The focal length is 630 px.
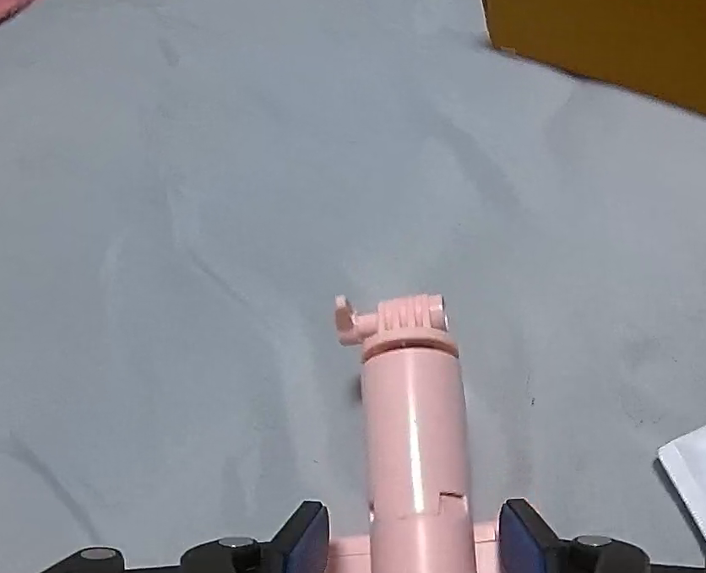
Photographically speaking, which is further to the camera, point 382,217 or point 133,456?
point 382,217

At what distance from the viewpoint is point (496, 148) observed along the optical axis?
29.5 cm

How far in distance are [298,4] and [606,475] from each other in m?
0.421

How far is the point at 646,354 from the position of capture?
0.681ft

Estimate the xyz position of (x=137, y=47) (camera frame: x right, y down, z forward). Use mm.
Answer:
(-190, -211, 504)

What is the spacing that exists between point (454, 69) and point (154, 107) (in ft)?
0.675

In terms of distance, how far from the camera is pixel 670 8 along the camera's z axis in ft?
0.776

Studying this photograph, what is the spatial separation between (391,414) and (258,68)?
0.319m

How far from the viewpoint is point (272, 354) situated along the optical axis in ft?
0.818

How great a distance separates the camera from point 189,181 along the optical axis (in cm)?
34.2

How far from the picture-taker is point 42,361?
0.286 m

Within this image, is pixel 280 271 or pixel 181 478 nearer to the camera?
pixel 181 478

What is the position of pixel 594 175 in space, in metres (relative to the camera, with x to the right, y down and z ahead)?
(0.107, -0.052, 0.269)

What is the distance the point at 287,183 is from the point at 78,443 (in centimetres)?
15.9

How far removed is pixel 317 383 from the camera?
23.5 cm

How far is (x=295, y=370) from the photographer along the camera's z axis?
0.792 feet

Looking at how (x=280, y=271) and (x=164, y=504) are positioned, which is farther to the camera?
(x=280, y=271)

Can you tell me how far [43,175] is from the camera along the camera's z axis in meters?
0.404

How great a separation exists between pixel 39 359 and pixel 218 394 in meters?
0.113

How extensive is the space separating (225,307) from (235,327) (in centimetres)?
1.4

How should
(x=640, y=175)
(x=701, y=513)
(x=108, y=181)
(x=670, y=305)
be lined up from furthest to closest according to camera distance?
1. (x=108, y=181)
2. (x=640, y=175)
3. (x=670, y=305)
4. (x=701, y=513)

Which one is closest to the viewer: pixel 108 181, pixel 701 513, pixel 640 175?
pixel 701 513

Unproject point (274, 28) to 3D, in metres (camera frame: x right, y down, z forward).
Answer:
(-0.062, -0.195, 0.448)
